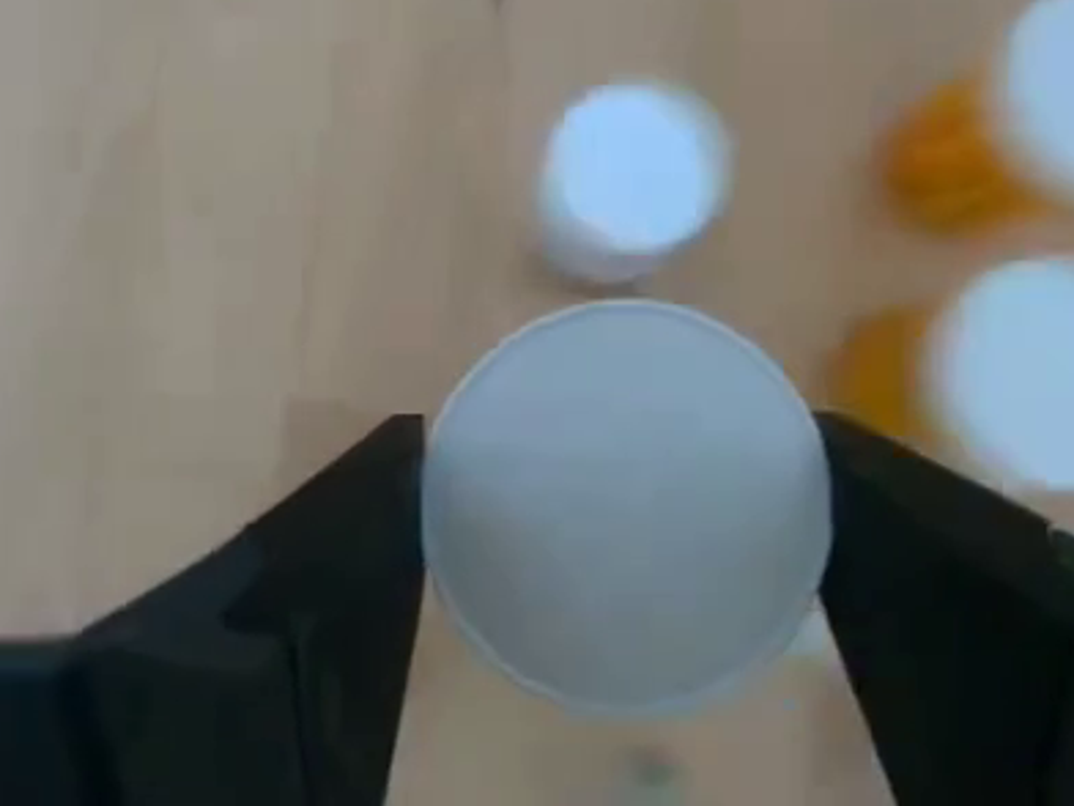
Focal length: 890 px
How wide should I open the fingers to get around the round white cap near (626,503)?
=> I'd estimate 42 millimeters.
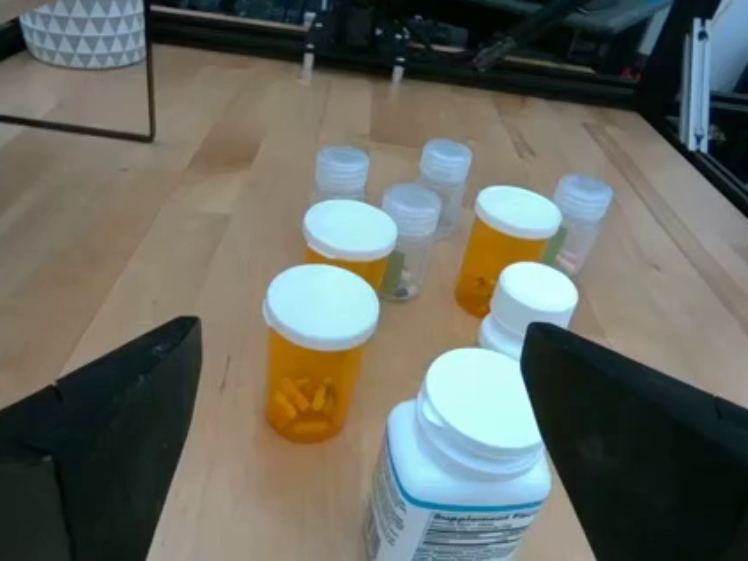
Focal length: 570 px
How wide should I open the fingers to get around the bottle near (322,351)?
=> I'd estimate 40 millimeters.
